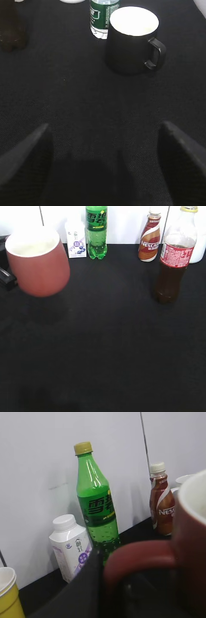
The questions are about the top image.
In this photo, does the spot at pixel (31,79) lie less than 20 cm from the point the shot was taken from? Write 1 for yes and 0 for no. 0
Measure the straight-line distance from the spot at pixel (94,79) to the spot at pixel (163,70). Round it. 13 cm
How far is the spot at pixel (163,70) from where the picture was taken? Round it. 38 cm
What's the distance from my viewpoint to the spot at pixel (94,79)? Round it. 37 cm
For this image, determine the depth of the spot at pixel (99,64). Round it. 39 cm
